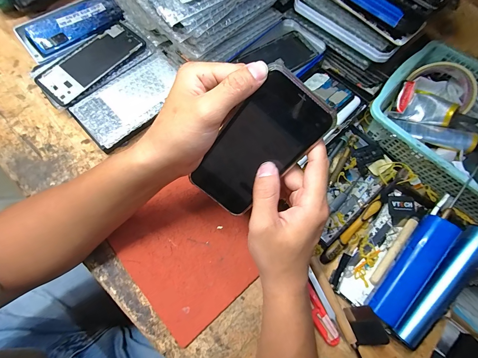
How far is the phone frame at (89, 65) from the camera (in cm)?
39.6
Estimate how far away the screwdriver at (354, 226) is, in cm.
32.7
